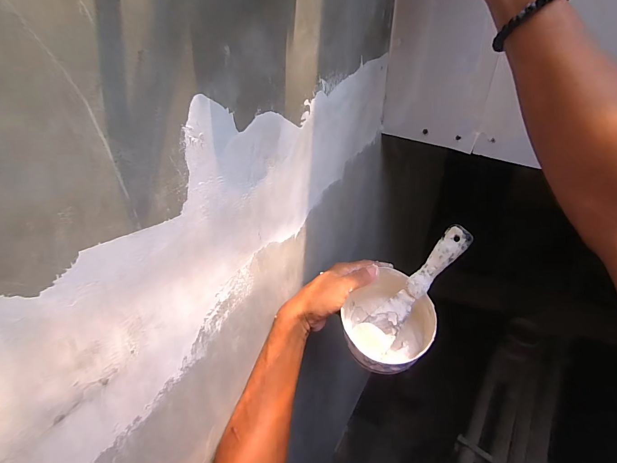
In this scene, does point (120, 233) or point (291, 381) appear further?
point (291, 381)

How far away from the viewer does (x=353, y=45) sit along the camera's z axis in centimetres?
37.1

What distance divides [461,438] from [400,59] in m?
2.30

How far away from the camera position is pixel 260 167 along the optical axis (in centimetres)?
29.9

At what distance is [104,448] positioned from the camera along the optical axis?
25.2 centimetres

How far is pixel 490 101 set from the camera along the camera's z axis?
0.45m

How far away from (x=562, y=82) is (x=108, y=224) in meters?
0.32

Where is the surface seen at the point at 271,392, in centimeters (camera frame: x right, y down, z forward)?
(-4.3, 18.8, 40.8)

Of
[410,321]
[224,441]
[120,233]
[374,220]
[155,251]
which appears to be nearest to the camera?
[120,233]

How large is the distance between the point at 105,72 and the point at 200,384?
0.28m

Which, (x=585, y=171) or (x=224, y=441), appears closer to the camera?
(x=585, y=171)

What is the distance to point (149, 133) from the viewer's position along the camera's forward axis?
0.20 metres

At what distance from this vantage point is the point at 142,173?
20.1 centimetres

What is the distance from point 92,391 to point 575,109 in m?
0.38

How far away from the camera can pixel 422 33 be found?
442 millimetres

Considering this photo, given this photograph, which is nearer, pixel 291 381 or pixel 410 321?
pixel 291 381

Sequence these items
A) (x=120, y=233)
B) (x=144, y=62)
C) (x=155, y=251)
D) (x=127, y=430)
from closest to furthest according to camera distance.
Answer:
1. (x=144, y=62)
2. (x=120, y=233)
3. (x=155, y=251)
4. (x=127, y=430)

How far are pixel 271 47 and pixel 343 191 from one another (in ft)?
0.85

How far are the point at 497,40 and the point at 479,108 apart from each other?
189mm

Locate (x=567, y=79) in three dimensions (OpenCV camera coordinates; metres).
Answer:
(0.194, -0.113, 0.240)

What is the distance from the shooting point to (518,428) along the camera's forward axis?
196.8 centimetres

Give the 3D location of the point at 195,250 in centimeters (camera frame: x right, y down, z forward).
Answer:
(-8.4, 1.4, 26.2)

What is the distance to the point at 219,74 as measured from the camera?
0.22 m
